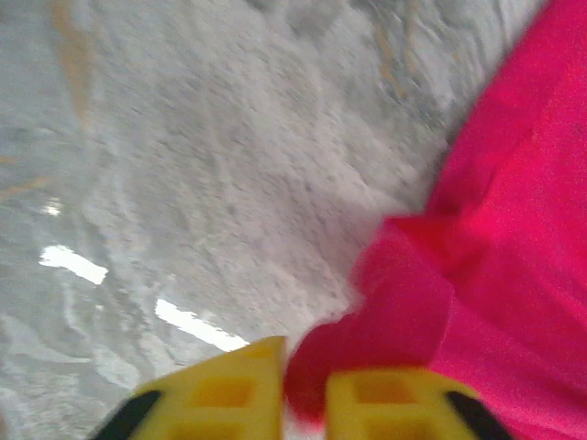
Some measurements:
From the camera, how far is the surface at (129, 217)? Tell me briefly. 5.3 in from the camera.
The surface at (465, 59) — depth? Tell me briefly. 5.9 in.
Compute the norm of the vector from the surface at (192, 333) to the surface at (144, 45). Answer in a sentence. I'd say 4.5 in.
Is the surface at (401, 125) out past 3 in from the camera? Reply YES or NO. YES
Would the surface at (144, 45) be farther from the viewpoint than the surface at (433, 263)? Reply YES or NO. NO
